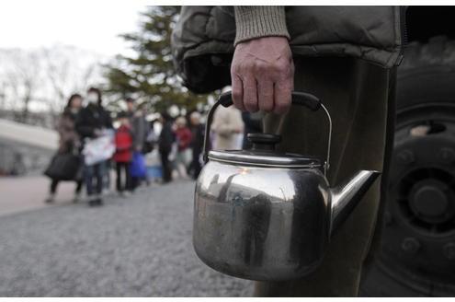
What's the camera depth reading for the surface at <415, 99>?
104.4 cm
Is the surface at <341, 134> further back in the scene than the kettle lid at <265, 155>?
yep
Tell me the distance from the camera to the trousers at <348, 156>.
87.9 cm
